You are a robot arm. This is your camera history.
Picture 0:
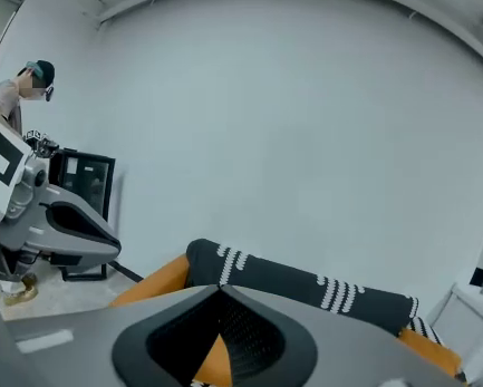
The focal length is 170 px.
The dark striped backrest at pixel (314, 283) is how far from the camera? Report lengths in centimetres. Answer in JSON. {"estimate_cm": 83.8}
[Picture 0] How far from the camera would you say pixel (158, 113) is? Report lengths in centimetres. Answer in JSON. {"estimate_cm": 113.3}
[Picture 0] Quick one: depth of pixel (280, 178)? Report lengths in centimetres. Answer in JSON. {"estimate_cm": 95.6}
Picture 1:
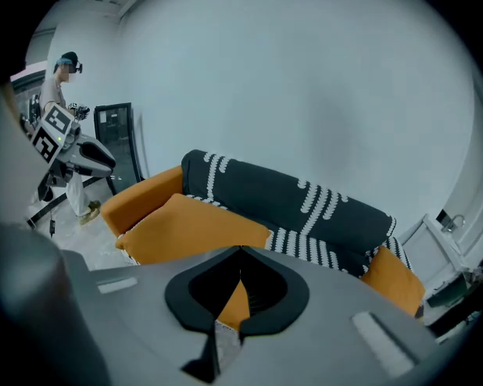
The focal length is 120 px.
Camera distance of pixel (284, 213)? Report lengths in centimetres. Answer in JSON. {"estimate_cm": 65.9}
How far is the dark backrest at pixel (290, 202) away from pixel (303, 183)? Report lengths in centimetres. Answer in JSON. {"estimate_cm": 12.4}
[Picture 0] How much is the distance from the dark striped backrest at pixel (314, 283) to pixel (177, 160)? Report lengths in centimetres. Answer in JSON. {"estimate_cm": 114.0}
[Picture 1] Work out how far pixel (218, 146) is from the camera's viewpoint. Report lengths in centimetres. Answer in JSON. {"estimate_cm": 74.0}
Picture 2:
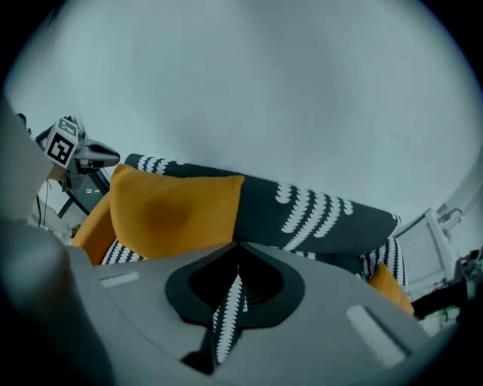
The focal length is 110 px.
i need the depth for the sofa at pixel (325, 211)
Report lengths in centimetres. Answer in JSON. {"estimate_cm": 33.8}
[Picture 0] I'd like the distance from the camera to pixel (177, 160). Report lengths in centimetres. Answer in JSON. {"estimate_cm": 109.6}
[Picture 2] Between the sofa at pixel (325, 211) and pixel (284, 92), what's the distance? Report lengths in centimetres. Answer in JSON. {"estimate_cm": 37.8}
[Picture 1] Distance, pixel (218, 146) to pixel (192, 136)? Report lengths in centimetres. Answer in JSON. {"estimate_cm": 23.9}
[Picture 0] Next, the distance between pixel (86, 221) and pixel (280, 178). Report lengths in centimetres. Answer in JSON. {"estimate_cm": 90.8}
